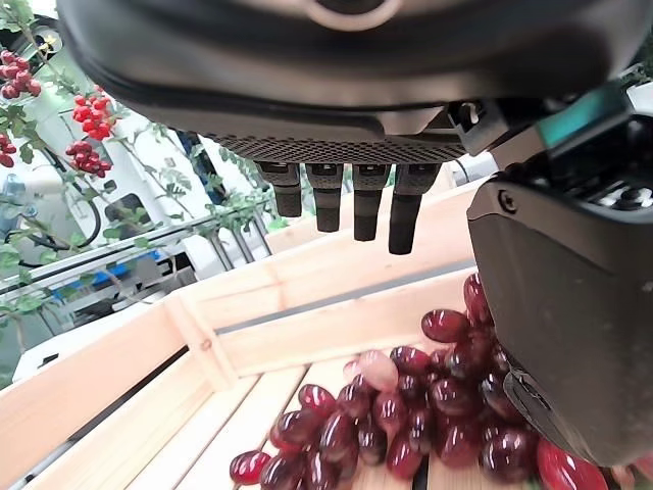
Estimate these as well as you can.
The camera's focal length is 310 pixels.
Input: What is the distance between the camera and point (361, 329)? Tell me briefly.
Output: The depth is 33.3 centimetres.
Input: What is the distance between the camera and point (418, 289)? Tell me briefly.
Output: The depth is 30.2 centimetres.
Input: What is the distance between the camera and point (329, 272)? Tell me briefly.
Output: The depth is 33.1 centimetres.
